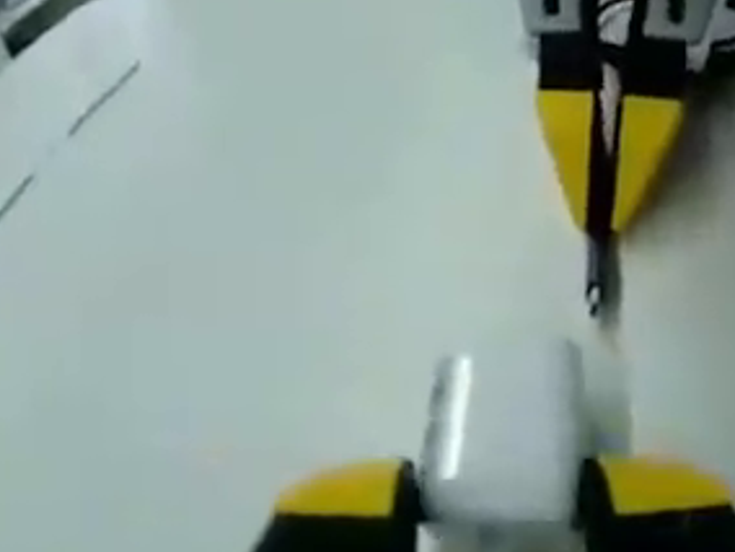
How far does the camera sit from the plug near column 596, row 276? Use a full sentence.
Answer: The depth of the plug near column 596, row 276 is 0.164m.
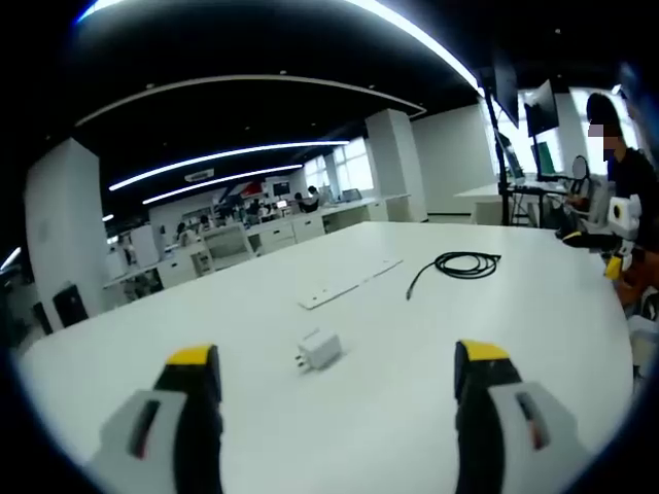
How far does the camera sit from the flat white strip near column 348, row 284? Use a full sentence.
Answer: The depth of the flat white strip near column 348, row 284 is 0.496m.
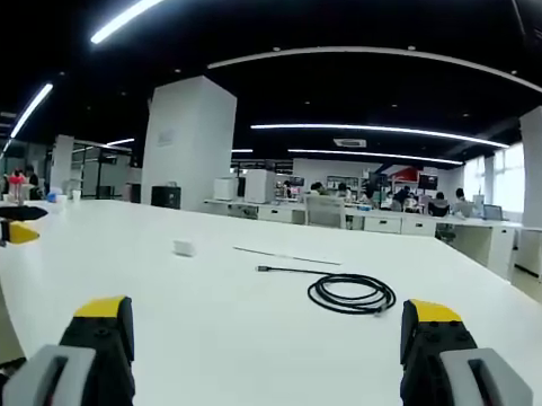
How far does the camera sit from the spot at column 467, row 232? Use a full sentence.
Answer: The depth of the spot at column 467, row 232 is 2.291m.
